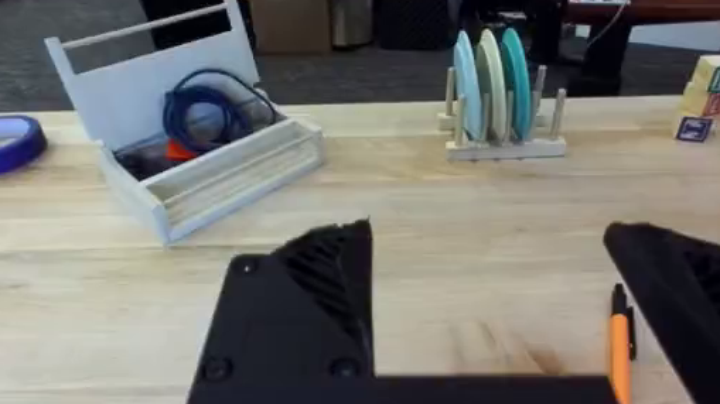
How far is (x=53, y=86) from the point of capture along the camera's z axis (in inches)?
115.93

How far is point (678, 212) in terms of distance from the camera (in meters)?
0.460

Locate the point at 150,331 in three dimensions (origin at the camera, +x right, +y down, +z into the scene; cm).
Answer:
(-15.0, 9.3, 37.5)

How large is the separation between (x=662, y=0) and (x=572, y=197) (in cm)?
115.5

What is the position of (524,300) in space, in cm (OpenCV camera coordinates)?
(12.4, 7.4, 38.6)

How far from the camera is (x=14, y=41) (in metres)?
3.589

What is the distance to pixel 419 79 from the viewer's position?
2810 mm

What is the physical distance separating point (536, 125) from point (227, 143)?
351mm

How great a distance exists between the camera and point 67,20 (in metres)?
3.931

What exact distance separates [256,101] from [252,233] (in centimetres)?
18.4

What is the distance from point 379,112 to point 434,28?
105.54 inches

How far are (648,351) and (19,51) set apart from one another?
159.45 inches

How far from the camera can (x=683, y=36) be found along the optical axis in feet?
9.780

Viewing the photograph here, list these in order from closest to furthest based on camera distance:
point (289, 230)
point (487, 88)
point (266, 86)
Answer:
point (289, 230) < point (487, 88) < point (266, 86)

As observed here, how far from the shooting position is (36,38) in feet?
11.811

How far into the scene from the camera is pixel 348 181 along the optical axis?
1.703ft

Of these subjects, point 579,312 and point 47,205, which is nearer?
point 579,312

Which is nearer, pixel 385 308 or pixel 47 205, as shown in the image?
pixel 385 308

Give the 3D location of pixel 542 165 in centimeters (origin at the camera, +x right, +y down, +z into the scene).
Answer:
(19.0, -3.8, 53.0)

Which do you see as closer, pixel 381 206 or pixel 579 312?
pixel 579 312

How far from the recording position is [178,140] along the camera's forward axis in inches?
19.82

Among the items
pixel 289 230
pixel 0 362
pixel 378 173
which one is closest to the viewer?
pixel 0 362

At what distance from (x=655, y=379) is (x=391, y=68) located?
9.078 ft
